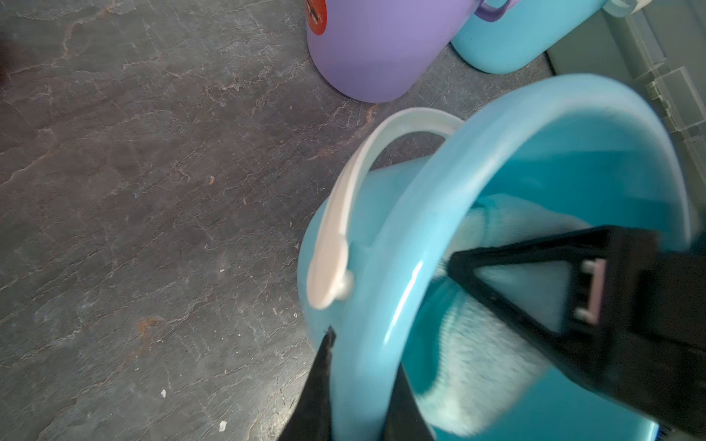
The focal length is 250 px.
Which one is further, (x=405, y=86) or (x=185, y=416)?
(x=405, y=86)

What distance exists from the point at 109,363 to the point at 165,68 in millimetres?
280

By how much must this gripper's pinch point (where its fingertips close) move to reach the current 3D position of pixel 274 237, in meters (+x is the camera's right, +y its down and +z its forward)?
(-0.089, -0.027, 0.174)

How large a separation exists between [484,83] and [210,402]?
20.40 inches

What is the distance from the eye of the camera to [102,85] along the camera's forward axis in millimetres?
254

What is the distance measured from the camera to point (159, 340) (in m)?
0.23

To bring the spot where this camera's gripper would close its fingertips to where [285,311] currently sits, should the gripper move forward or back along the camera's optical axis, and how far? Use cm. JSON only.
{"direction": "forward", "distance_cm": 16.3}

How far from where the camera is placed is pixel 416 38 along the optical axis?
0.22 metres

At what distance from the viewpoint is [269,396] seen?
0.24 meters

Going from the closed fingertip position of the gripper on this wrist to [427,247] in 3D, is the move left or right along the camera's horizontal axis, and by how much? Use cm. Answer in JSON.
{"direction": "right", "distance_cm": 1.9}

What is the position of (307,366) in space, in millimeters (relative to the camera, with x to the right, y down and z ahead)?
(-49, 147, 254)

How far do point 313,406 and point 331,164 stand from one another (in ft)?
0.84

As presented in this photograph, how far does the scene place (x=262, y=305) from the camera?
25.4 cm

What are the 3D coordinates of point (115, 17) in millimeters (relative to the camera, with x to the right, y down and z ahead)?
(-265, -203, 270)

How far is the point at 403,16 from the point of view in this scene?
200mm

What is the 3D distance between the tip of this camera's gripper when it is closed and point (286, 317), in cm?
18.4

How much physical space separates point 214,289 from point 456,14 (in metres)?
0.33

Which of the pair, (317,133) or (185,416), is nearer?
(185,416)

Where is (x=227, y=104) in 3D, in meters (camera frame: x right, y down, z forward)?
(-0.147, -0.118, 0.282)

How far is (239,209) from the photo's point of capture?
265mm

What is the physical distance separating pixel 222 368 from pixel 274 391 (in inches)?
2.14

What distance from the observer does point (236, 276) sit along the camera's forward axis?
253mm

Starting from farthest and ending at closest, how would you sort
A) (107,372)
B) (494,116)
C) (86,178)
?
(86,178) → (107,372) → (494,116)

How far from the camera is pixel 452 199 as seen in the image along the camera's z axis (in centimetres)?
6.5

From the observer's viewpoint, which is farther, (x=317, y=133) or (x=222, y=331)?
(x=317, y=133)

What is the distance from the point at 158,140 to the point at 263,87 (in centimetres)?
12.6

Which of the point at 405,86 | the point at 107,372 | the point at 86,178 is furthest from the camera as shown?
the point at 405,86
